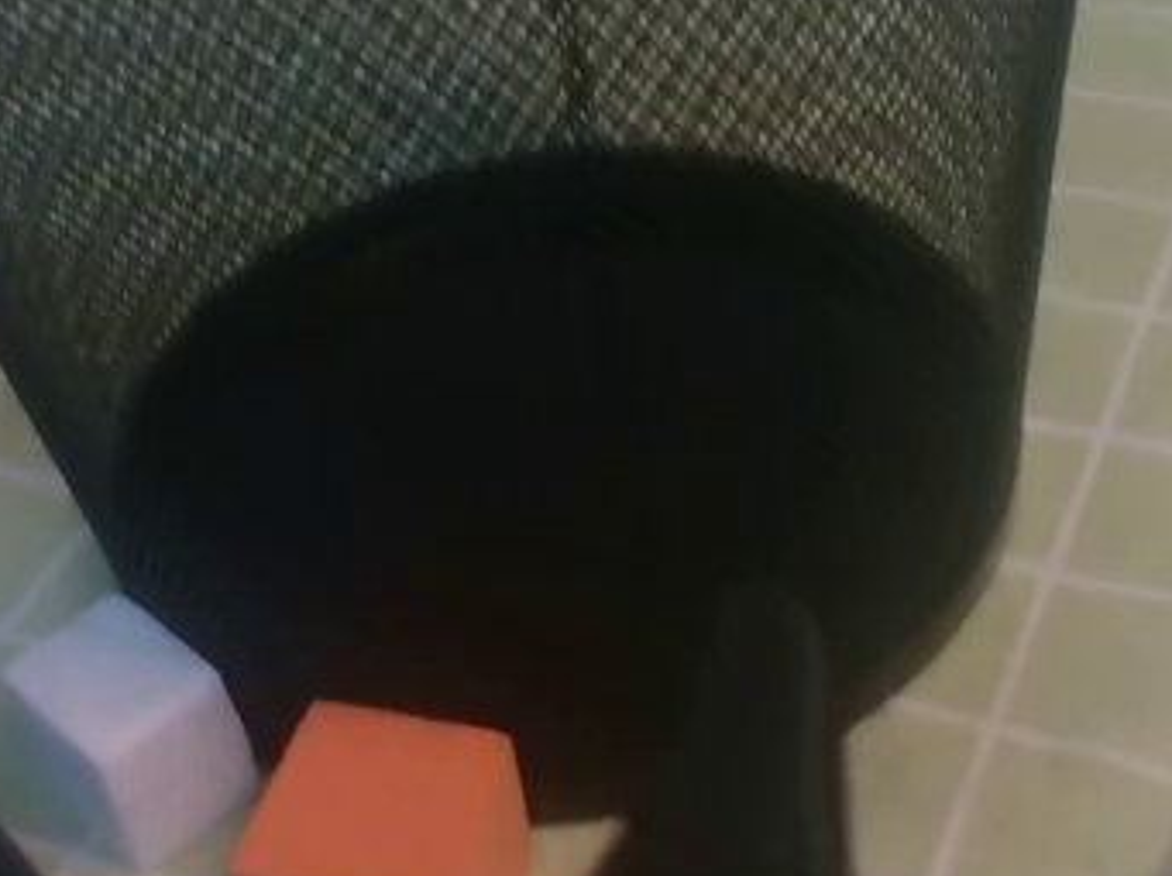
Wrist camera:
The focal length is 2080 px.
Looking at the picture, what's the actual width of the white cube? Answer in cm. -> 3.5cm.
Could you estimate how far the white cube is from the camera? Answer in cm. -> 36.2cm.
